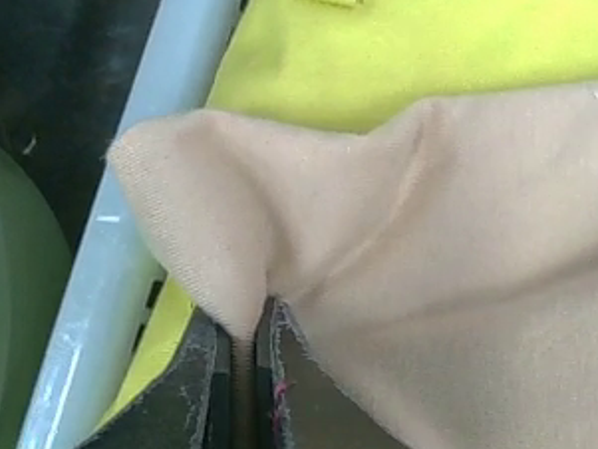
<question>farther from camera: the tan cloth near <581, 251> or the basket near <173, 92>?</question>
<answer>the basket</answer>
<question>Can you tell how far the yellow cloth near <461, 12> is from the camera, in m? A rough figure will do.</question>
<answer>Approximately 0.15m.</answer>
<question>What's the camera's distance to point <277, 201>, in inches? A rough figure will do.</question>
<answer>Depth: 6in.</answer>
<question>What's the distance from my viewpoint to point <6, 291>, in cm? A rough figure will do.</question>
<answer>Around 17cm.</answer>
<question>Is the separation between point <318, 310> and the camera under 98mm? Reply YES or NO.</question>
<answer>NO</answer>
